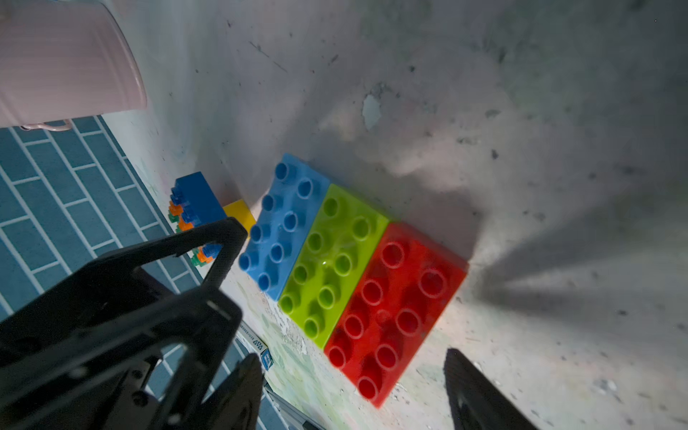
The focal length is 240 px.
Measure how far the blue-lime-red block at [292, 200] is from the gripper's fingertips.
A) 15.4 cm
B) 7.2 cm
B) 7.2 cm
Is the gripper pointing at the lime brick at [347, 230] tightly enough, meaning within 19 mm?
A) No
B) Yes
A) No
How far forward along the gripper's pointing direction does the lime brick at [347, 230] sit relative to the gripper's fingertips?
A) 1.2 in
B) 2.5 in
A) 1.2 in
